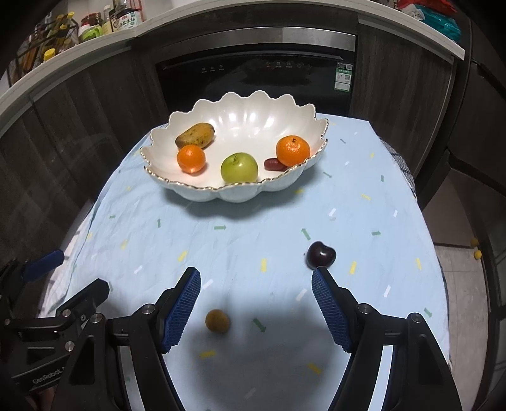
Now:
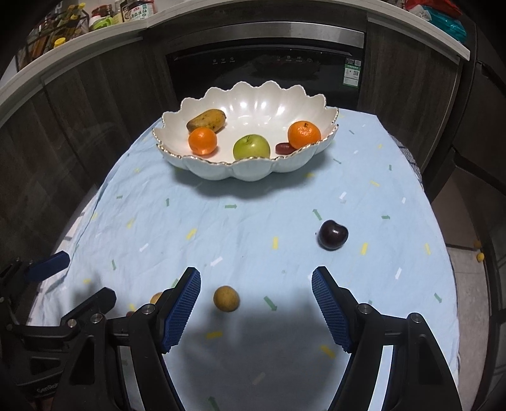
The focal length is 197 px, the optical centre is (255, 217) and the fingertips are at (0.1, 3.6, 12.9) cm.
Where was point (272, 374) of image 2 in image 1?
[263, 389]
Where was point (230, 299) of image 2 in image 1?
[221, 322]
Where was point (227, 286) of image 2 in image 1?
[217, 309]
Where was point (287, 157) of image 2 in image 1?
[274, 180]
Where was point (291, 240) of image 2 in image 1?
[279, 262]
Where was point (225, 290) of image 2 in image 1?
[216, 313]
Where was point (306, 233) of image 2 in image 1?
[295, 254]
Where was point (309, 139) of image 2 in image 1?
[297, 155]
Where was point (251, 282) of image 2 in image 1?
[241, 304]
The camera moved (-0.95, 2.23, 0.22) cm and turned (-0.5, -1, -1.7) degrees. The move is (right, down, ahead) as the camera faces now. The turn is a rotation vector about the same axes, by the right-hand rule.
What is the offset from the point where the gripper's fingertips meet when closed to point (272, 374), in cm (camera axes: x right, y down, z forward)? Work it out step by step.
In image 1: (263, 389)
Lens distortion: too large to triangulate
Depth ≈ 12.2 cm
Right of the camera ≈ 1.4 cm
Down from the camera ≈ 12.9 cm
From the fingertips = (right, down, depth) − fingertips = (1.4, 12.9, 12.2) − (0.1, 3.6, 12.9) = (1.3, 9.3, -0.7) cm
Is that point where the fingertips would close? no
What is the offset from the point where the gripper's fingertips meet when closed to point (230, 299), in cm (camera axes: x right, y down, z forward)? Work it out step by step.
In image 1: (221, 322)
Lens distortion: too large to triangulate
Depth ≈ 15.2 cm
Right of the camera ≈ -2.1 cm
Down from the camera ≈ 6.9 cm
From the fingertips = (right, down, depth) − fingertips = (-2.1, 6.9, 15.2) − (0.1, 3.6, 12.9) = (-2.2, 3.3, 2.3) cm
Is that point where the fingertips would close? no
